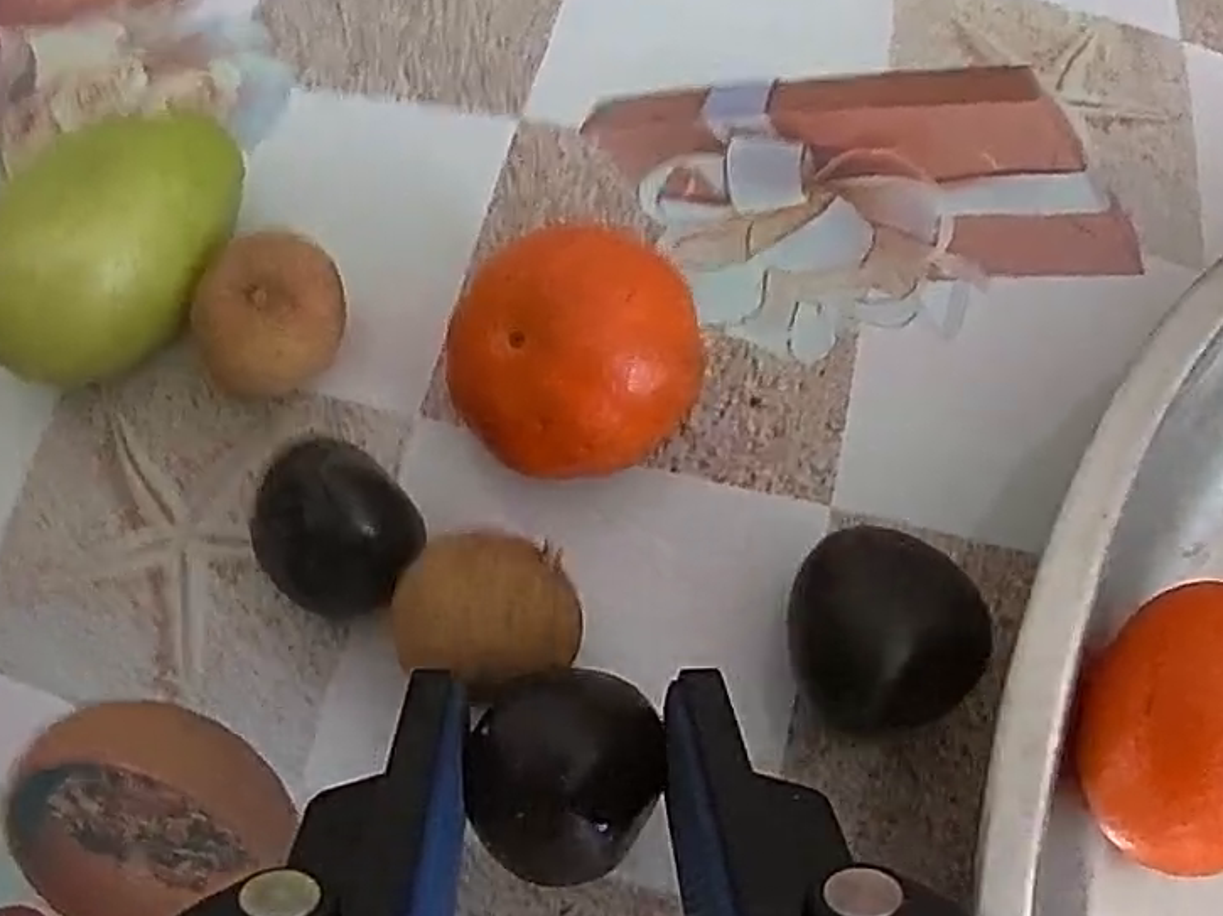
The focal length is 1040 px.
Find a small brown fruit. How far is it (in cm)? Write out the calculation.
Location: (272, 292)
Endpoints: (267, 231), (267, 397)
Span in pixels = 397 − 231 = 166 px
Real span ≈ 2.6 cm
Depth = focal length × real span / span in pixels = 1040 × 2.6 / 166 = 16.3 cm
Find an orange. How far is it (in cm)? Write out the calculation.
Location: (572, 338)
Endpoints: (446, 350), (704, 350)
Span in pixels = 704 − 446 = 258 px
Real span ≈ 3.6 cm
Depth = focal length × real span / span in pixels = 1040 × 3.6 / 258 = 14.5 cm
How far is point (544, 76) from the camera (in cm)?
19.0
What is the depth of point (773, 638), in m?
0.15
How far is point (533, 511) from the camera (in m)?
0.16
